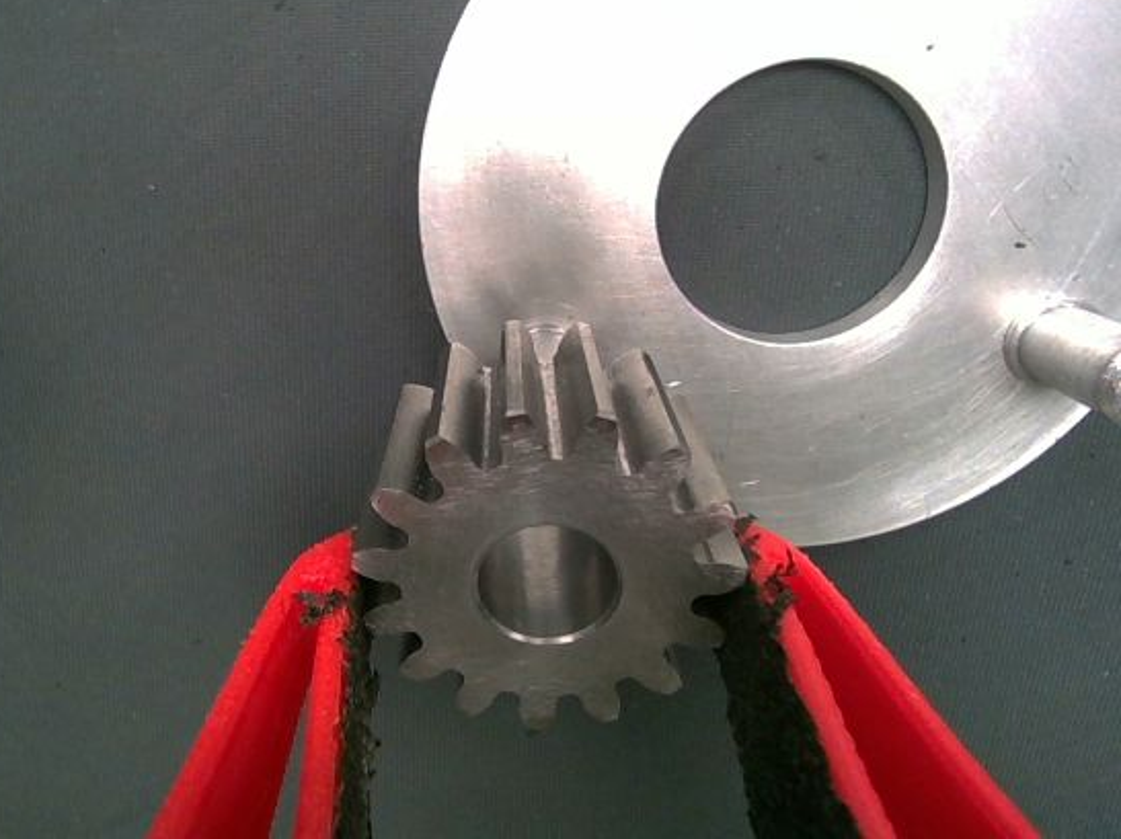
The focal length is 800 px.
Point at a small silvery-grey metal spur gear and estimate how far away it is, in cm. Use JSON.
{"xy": [584, 563], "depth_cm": 8.8}
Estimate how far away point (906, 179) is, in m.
0.141
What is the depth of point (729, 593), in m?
0.084
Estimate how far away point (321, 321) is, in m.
0.160
